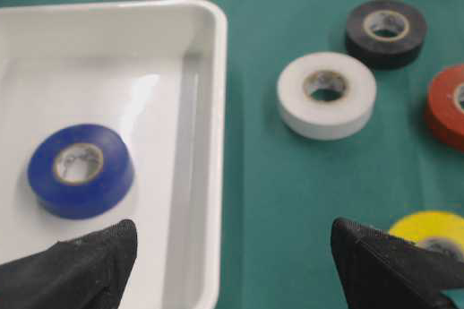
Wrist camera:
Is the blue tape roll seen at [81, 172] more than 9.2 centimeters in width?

No.

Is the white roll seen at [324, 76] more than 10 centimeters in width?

No.

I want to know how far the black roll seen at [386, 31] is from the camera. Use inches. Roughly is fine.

19 inches.

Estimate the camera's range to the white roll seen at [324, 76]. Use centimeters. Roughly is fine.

46 centimeters.

